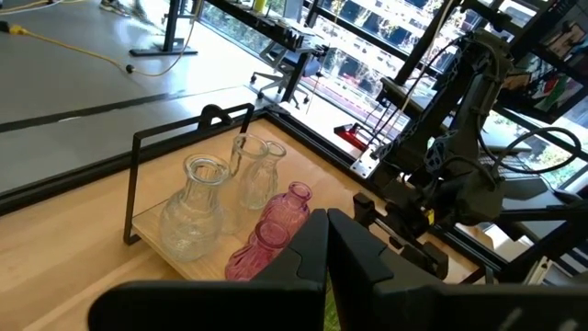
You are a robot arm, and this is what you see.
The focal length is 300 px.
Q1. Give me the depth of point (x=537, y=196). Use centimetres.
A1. About 105.4 centimetres.

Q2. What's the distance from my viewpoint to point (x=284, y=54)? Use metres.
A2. About 2.830 metres.

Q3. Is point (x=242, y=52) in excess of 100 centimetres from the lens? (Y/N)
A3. Y.

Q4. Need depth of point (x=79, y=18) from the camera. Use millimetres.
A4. About 2770 millimetres.

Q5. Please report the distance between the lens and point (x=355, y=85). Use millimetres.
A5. About 3361 millimetres.

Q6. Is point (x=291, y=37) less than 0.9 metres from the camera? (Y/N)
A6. N.

